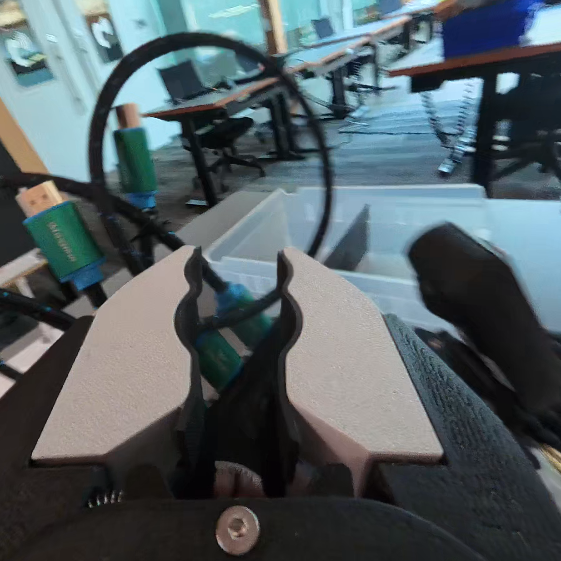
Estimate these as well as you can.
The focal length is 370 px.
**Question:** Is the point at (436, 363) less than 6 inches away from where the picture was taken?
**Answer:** Yes

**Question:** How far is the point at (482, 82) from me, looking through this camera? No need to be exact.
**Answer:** 61 inches

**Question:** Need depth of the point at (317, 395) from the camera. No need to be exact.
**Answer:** 3 inches

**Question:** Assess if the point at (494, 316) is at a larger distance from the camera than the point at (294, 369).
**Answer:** Yes

